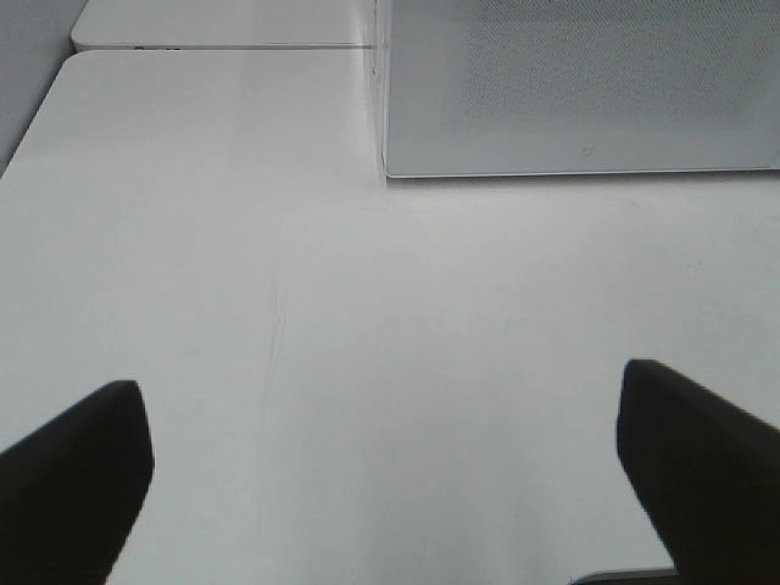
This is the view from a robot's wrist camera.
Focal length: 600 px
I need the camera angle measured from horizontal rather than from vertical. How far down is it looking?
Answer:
52 deg.
